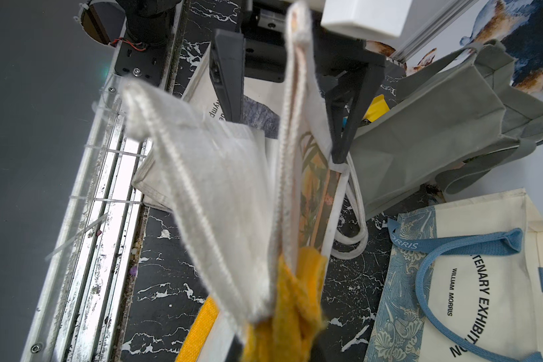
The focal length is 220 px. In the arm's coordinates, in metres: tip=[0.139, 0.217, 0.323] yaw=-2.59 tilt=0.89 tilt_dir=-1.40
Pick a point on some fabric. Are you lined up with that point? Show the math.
Fabric: pixel (280, 339)
Going straight down, the gripper lands at: (199, 276)
Gap right in the image: about -0.015 m (measured parallel to the ground, though from here the point appears right of the landing spot)
Gap up in the image: about -0.002 m
Image right, in the arm's axes = (cos(yaw), sin(yaw)) = (cos(-2.59), sin(-2.59)) = (-0.852, -0.524)
Image up, in the arm's axes = (-sin(yaw), cos(yaw)) = (0.524, -0.852)
Move = gap right * image right + gap up * image up = -0.015 * (-0.852, -0.524) + (-0.002) * (0.524, -0.852) = (0.012, 0.010) m
Goal = tip + move = (0.139, 0.217) + (0.012, 0.010) = (0.151, 0.227) m
Distance to move = sqrt(0.012^2 + 0.010^2) = 0.016 m
Lined up (within 0.02 m)? 0.016 < 0.02, so yes
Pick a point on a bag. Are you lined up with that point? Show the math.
Bag: pixel (497, 328)
Going straight down, the gripper lands at: (199, 276)
Gap right in the image: about 0.369 m
Gap up in the image: about -0.055 m
Image right, in the arm's axes = (cos(yaw), sin(yaw)) = (cos(-2.59), sin(-2.59)) = (-0.852, -0.524)
Image up, in the arm's axes = (-sin(yaw), cos(yaw)) = (0.524, -0.852)
Move = gap right * image right + gap up * image up = 0.369 * (-0.852, -0.524) + (-0.055) * (0.524, -0.852) = (-0.343, -0.146) m
Goal = tip + move = (0.139, 0.217) + (-0.343, -0.146) = (-0.204, 0.071) m
Distance to move = sqrt((-0.343)^2 + (-0.146)^2) = 0.373 m
Lined up (within 0.02 m)? 0.373 >= 0.02, so no
